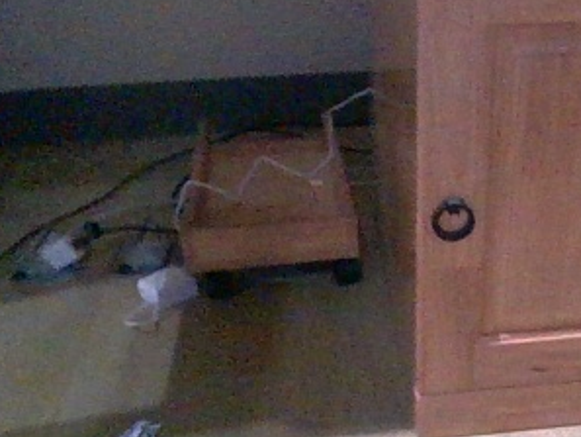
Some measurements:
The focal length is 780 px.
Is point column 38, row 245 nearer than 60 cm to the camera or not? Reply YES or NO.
NO

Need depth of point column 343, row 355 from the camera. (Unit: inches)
roughly 41.0 in

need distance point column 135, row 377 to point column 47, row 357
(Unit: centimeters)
roughly 14.2 cm

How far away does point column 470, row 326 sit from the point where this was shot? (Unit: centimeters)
roughly 78.0 cm

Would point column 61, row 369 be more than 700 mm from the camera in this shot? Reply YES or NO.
YES

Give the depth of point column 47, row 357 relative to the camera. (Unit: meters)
roughly 1.106 m

